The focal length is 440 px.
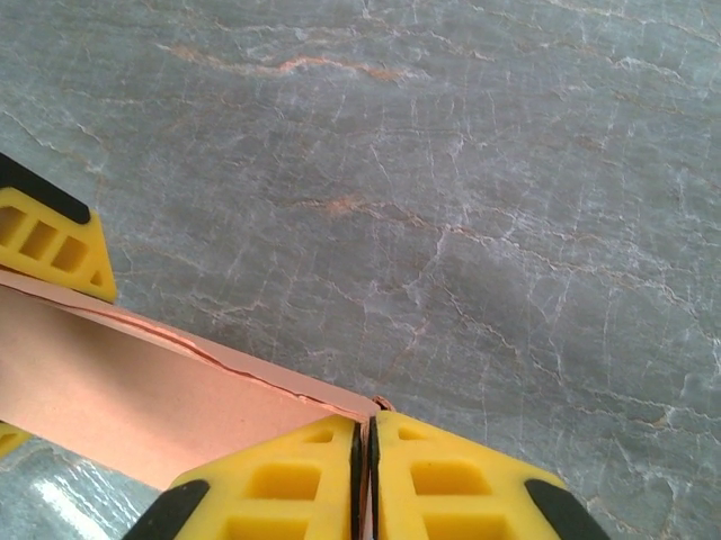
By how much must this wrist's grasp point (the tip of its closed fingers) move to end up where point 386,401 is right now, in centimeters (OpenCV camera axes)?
(1.0, 3.0, 11.9)

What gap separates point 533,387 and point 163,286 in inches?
7.97

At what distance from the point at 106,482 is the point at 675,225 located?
1.062ft

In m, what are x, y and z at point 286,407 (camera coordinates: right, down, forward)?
(-0.018, 0.033, 0.101)

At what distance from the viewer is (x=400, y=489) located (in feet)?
0.20

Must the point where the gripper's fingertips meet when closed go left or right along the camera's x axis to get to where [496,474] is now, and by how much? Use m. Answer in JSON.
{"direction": "right", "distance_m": 0.019}

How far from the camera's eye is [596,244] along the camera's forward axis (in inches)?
9.42

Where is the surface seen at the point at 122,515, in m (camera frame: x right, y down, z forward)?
(-0.114, 0.118, 0.205)

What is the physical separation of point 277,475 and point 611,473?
0.19 m

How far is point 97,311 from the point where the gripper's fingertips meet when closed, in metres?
0.08

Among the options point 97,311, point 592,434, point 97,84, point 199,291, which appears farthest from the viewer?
point 97,84

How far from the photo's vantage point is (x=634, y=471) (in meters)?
0.20

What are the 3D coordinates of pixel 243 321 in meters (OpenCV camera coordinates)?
(-0.065, 0.029, 0.235)

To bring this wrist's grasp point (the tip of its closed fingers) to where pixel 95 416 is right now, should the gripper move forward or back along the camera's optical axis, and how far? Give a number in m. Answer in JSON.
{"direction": "forward", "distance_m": 0.029}

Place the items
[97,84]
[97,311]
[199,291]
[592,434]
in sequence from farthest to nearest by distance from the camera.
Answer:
1. [97,84]
2. [199,291]
3. [592,434]
4. [97,311]

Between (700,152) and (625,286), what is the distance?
0.330 feet

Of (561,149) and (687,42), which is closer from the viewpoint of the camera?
(561,149)

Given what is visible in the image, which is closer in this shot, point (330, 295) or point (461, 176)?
point (330, 295)

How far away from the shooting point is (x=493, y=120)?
271 millimetres

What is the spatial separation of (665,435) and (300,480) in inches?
8.17

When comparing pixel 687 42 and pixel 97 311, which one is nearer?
pixel 97 311

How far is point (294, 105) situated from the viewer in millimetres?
283

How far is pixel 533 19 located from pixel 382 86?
11.6 centimetres

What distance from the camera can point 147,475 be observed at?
11.9 centimetres

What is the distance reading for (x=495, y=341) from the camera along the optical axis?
0.22m

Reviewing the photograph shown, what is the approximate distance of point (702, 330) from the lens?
220 millimetres

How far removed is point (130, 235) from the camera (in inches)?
10.09
